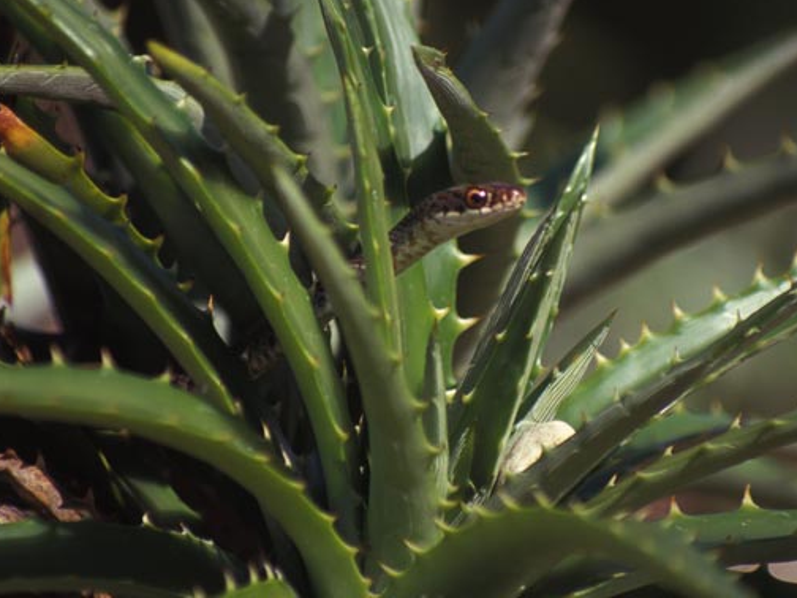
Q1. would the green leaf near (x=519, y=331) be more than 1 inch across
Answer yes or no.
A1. No.

